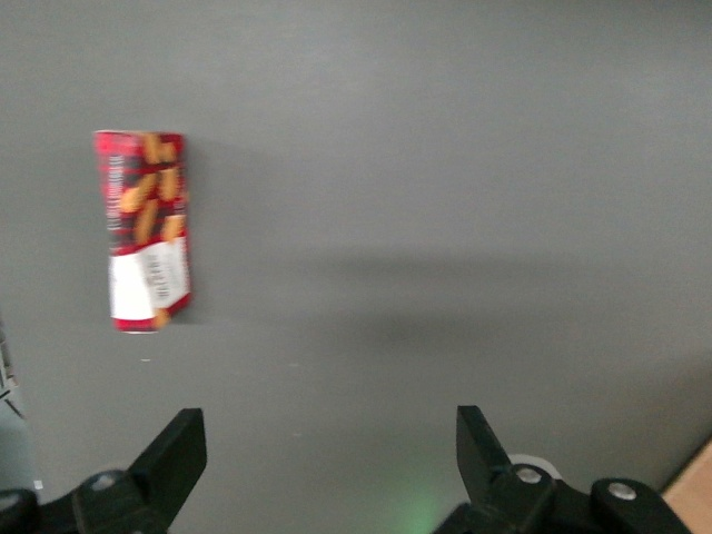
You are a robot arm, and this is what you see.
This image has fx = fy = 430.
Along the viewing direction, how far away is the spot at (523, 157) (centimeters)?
51.3
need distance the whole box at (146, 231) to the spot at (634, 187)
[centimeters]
57.3
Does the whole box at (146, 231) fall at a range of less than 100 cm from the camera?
yes
